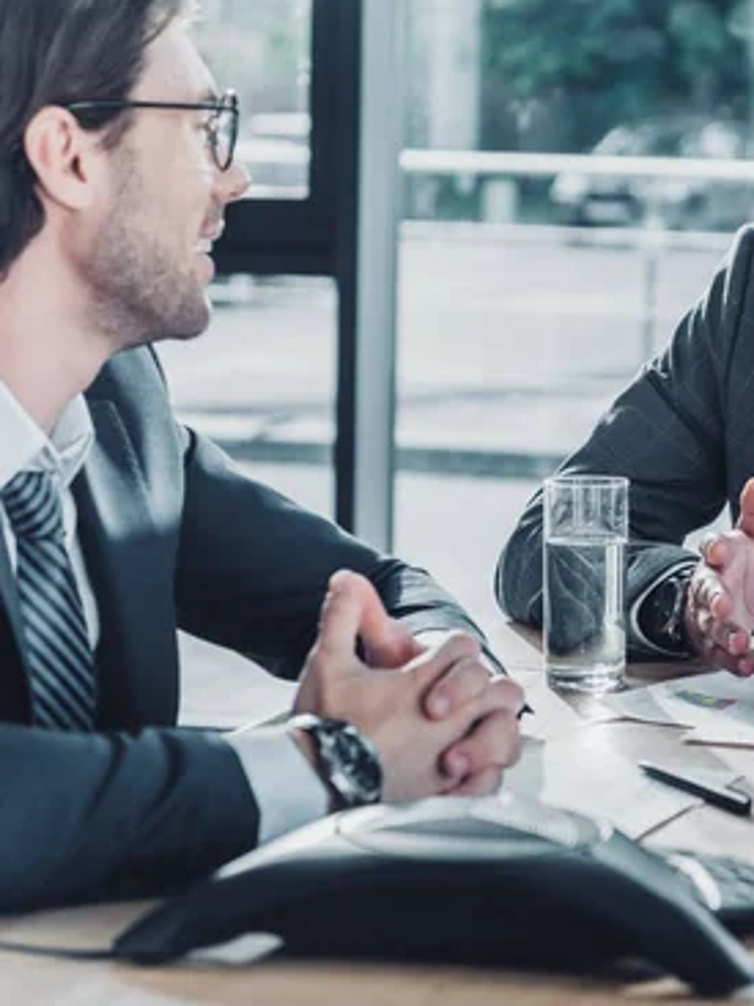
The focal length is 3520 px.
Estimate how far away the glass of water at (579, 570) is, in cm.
217.9
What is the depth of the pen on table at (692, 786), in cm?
191.7
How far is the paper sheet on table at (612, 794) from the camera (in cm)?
193.3
